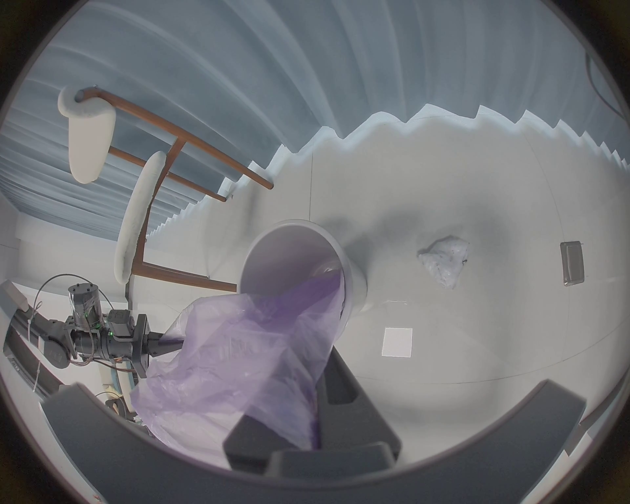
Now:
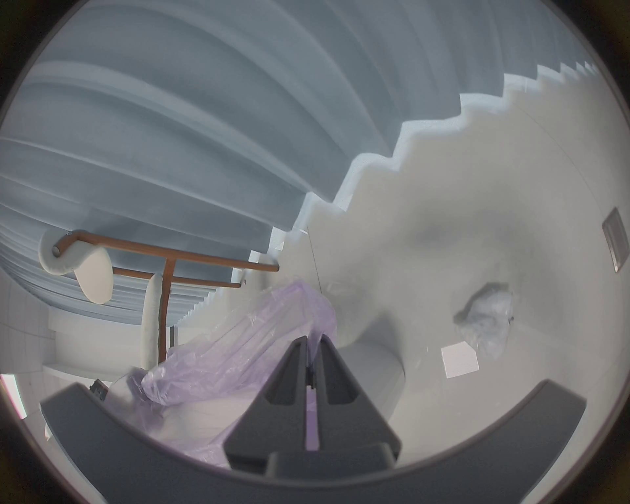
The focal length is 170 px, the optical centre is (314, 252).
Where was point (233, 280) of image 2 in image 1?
[221, 192]
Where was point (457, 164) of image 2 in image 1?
[454, 148]
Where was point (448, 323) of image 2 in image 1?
[413, 254]
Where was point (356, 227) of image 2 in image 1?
[357, 166]
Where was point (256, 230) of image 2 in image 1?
[264, 143]
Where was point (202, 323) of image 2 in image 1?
[172, 236]
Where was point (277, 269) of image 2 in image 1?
[271, 187]
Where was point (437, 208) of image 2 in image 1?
[428, 171]
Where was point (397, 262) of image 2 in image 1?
[383, 200]
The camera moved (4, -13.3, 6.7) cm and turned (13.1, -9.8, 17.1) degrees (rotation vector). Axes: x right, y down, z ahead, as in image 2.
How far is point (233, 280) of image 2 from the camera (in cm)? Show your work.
In image 1: (221, 192)
Lens distortion: too large to triangulate
Depth by eye: about 88.9 cm
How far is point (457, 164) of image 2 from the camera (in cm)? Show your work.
In image 1: (454, 148)
Lens distortion: too large to triangulate
Depth by eye: about 29.5 cm
